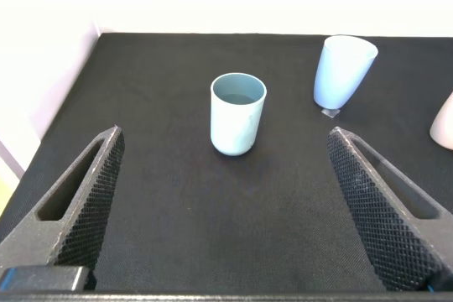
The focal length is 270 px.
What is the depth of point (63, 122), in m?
0.463
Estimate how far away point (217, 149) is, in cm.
40.3
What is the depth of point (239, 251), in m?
0.305
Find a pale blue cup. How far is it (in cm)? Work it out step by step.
Location: (350, 53)
Endpoints: (334, 108), (354, 36)
Size in the image = sqrt((354 - 334)^2 + (108 - 36)^2) = 75 px
Physical size: about 11.7 cm
Distance from the camera = focal length * physical size / size in the image = 270 * 11.7 / 75 = 42.1 cm
